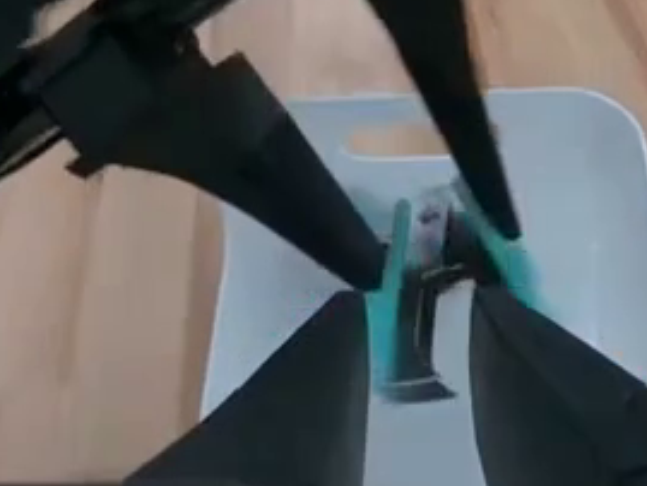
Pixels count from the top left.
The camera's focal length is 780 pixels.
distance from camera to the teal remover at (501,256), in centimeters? around 18.8 centimetres
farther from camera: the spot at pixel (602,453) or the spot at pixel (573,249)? the spot at pixel (573,249)
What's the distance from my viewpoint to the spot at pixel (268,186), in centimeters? around 17.2 centimetres
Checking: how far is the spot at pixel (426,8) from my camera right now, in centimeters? around 14.9 centimetres
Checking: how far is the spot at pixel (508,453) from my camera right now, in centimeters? around 9.0 centimetres
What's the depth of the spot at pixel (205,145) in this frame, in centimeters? around 16.6 centimetres
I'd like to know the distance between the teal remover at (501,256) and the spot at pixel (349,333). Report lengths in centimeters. around 10.5 centimetres
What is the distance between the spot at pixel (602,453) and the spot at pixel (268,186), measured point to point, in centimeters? around 11.6 centimetres
